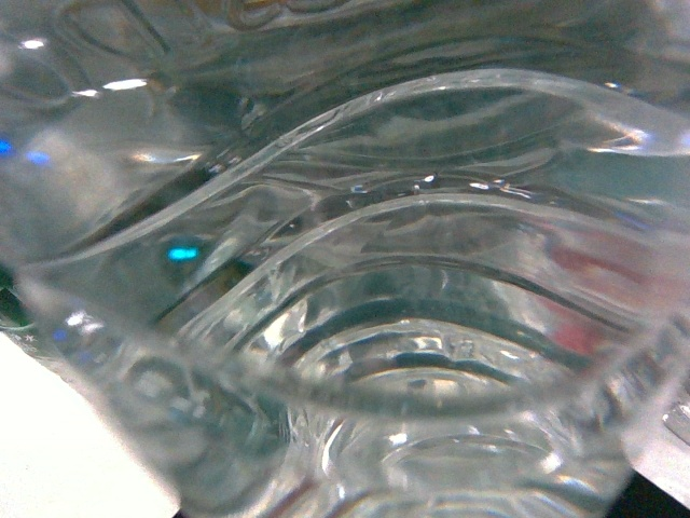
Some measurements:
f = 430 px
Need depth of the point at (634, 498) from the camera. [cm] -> 6.5 cm
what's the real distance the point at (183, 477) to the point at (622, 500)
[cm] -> 18.4 cm
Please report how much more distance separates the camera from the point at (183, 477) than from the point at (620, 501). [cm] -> 12.9 cm
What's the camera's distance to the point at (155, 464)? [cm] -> 21.7 cm
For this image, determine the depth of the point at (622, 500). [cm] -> 6.6 cm
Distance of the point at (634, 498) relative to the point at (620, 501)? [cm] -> 0.2 cm
